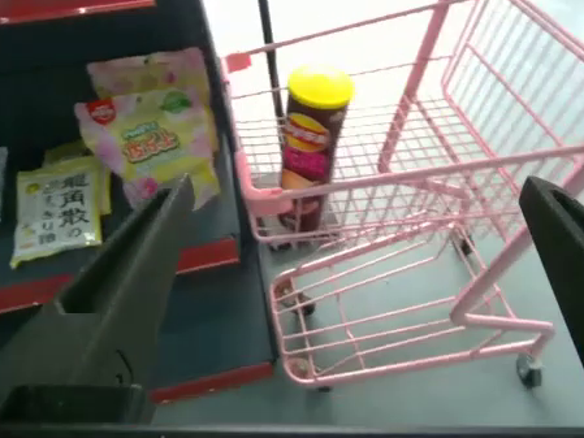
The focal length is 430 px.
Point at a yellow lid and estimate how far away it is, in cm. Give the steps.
Position in the image: (319, 82)
Edges: (289, 87), (353, 87)
Size in pixels = 353 - 289 = 64 px
True size ≈ 6.3 cm
Distance from the camera = focal length × true size / size in pixels = 430 × 6.3 / 64 = 42.3 cm
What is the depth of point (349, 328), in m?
1.127
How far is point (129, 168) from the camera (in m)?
0.630
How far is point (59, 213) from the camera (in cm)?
67.6
